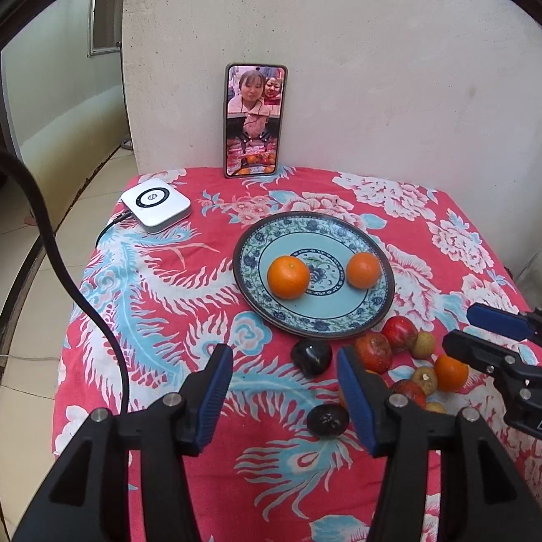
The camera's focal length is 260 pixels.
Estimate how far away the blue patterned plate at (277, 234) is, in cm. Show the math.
Actual size ≈ 14.7 cm
Edges: (233, 259), (394, 291)
Size in pixels = sqrt((394 - 233)^2 + (291 - 259)^2) = 164 px
Distance from the camera = focal length * actual size / size in pixels = 260 * 14.7 / 164 = 23.3 cm
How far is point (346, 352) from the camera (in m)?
0.109
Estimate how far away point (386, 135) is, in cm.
32.5
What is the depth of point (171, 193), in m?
0.266
